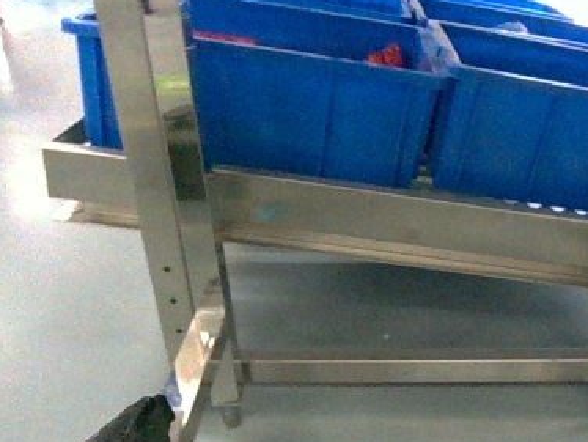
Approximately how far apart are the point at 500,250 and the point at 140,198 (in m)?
0.475

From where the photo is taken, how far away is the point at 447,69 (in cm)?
80.0

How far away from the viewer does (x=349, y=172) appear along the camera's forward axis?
2.831 feet

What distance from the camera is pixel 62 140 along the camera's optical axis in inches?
34.54

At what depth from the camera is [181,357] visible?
2.333ft

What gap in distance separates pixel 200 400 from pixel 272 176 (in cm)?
29.7

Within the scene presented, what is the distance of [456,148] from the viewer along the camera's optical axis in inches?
33.07

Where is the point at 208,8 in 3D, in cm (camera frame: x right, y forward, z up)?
(-14.1, 109.9, 35.2)

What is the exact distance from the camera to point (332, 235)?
855 millimetres

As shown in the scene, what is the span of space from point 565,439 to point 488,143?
424 millimetres

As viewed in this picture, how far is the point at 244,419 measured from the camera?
894 millimetres

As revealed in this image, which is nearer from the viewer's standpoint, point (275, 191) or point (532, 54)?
point (275, 191)

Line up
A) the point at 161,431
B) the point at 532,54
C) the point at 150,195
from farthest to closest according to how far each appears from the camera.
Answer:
the point at 532,54 → the point at 150,195 → the point at 161,431

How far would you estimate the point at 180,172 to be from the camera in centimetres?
71.1

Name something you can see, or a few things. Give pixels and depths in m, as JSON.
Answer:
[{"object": "steel rack", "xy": [400, 219], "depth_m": 0.832}]

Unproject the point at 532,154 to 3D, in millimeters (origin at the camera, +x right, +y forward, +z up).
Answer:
(323, 837, 90)

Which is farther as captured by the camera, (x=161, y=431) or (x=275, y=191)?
(x=275, y=191)

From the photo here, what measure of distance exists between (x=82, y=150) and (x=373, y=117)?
0.372 m
